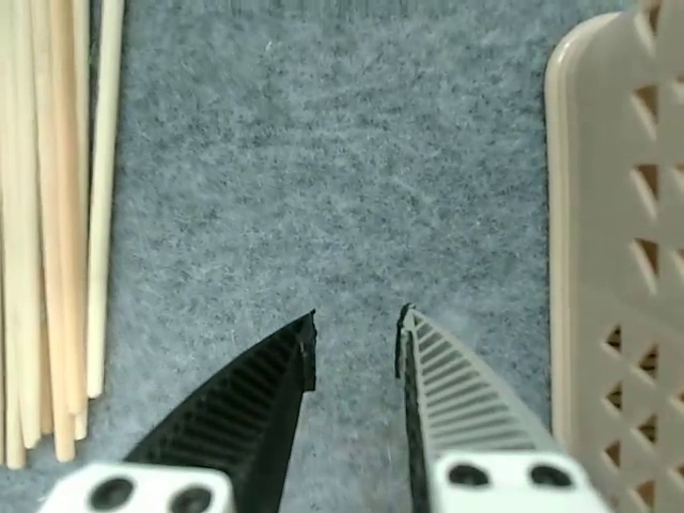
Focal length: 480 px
From the viewpoint of this photo, the spot at column 405, row 305 is 15.4 cm away.
The Euclidean distance from the spot at column 70, row 24 to the spot at column 3, row 283 measures 8.6 cm.
The picture puts the spot at column 211, row 223 at a depth of 15.5 cm.
The spot at column 70, row 24 appears at a camera distance of 14.3 cm.
The picture puts the spot at column 61, row 294 at a depth of 15.4 cm.
In camera coordinates, the spot at column 151, row 299 has a depth of 16.1 cm.
